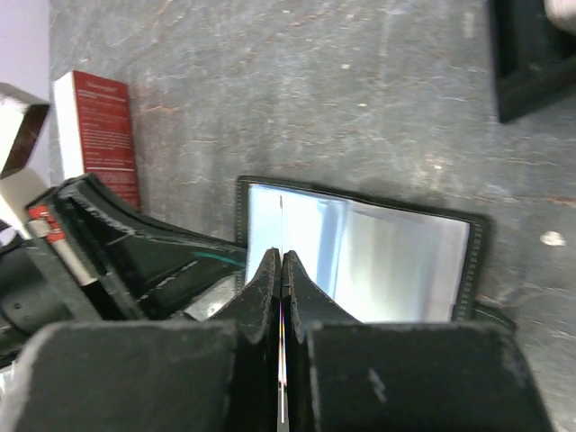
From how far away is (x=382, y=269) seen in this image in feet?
0.652

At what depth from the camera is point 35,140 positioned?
0.204 metres

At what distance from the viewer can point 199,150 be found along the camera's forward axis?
298 mm

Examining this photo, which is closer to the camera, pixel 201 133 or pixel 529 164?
pixel 529 164

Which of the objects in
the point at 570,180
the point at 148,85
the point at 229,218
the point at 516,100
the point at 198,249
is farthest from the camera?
the point at 148,85

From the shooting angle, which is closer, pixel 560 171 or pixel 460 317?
pixel 560 171

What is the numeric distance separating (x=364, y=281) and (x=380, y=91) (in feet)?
0.351

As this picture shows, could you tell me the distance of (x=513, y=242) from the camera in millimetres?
157

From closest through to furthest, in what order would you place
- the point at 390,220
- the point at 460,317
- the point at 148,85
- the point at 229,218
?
the point at 460,317
the point at 390,220
the point at 229,218
the point at 148,85

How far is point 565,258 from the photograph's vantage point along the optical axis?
0.476ft

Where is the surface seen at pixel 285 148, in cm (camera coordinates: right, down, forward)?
(0.0, -4.7, 23.7)

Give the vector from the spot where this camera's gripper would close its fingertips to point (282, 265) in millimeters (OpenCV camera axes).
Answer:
(1, 0, -23)

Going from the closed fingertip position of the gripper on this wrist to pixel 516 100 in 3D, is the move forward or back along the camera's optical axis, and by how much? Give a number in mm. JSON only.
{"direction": "back", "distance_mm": 31}

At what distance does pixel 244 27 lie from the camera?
0.833ft

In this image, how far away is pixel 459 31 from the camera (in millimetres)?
164

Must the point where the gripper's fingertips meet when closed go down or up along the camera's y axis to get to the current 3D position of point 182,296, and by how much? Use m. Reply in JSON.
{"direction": "down", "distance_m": 0.036}

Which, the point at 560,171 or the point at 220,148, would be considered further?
the point at 220,148

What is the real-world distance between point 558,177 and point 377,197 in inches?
3.21

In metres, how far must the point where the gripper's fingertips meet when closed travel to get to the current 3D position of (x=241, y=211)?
0.115

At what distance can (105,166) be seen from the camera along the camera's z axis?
340 mm

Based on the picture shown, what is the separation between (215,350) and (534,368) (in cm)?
17.8

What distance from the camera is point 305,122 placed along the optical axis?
225 millimetres

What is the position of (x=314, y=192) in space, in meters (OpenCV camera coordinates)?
(0.018, -0.016, 0.224)

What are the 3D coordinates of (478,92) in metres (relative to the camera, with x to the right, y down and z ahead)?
(0.089, -0.058, 0.161)

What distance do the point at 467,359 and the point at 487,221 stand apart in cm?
15.2

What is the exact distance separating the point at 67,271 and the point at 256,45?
0.618ft

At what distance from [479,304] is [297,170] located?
0.424 feet
